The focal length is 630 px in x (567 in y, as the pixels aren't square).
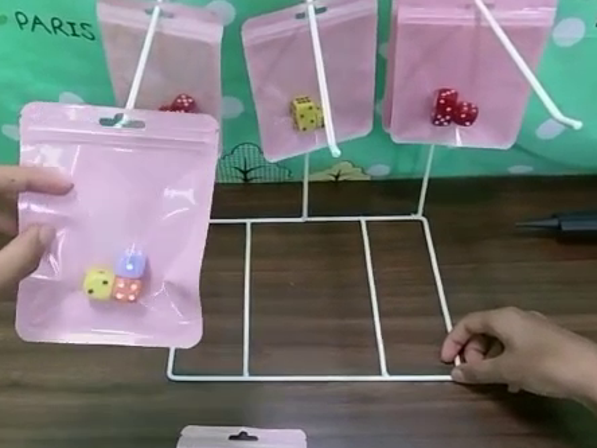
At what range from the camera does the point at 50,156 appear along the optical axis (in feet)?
1.095

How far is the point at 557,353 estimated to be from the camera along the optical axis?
453 mm

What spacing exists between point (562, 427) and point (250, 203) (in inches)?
15.32

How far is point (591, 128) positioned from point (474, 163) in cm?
11.8

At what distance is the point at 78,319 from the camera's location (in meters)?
0.343

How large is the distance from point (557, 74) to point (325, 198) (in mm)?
264

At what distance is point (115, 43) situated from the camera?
48.3 centimetres

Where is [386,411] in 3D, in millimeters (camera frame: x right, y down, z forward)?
(73, 174, 527)

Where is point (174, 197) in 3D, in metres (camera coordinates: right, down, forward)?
(-0.070, -0.017, 0.347)

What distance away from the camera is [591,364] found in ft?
1.451

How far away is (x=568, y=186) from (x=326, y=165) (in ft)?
0.880

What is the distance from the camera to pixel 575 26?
56.4 cm

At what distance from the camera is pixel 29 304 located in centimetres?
33.6

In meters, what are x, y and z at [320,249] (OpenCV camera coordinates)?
(0.021, 0.030, 0.661)

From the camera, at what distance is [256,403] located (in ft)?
1.739

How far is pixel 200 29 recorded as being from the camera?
17.98 inches
